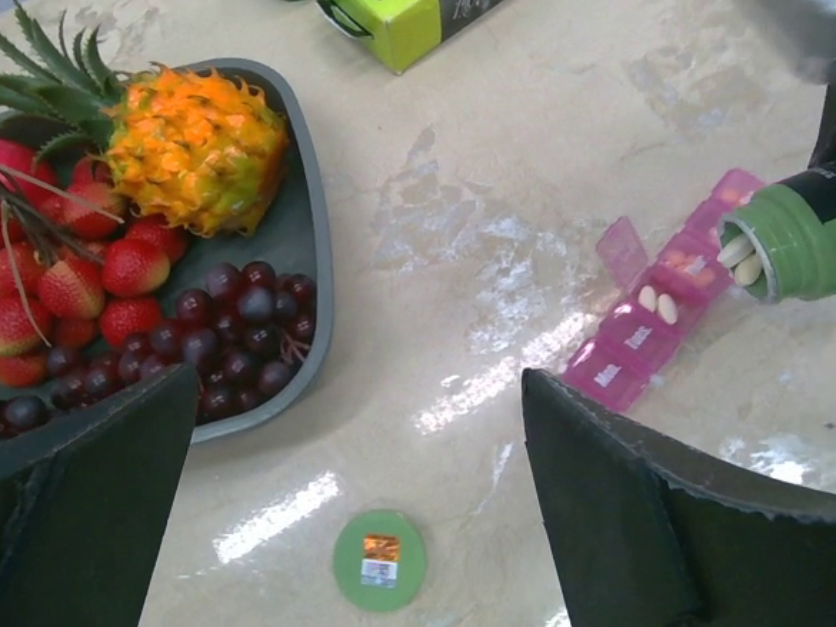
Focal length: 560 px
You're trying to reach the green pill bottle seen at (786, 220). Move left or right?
right
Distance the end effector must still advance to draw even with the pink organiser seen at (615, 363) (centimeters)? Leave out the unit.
9.2
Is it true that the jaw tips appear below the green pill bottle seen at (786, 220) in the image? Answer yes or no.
Yes
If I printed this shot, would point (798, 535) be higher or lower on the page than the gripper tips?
Lower
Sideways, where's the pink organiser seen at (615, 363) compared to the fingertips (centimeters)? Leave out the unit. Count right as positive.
13.5
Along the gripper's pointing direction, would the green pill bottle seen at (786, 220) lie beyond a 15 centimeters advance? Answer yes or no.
No
